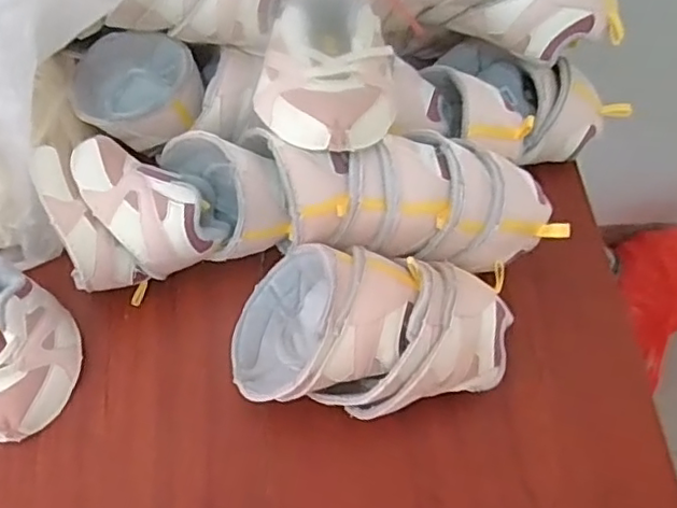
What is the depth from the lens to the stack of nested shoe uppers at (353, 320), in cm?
47.3
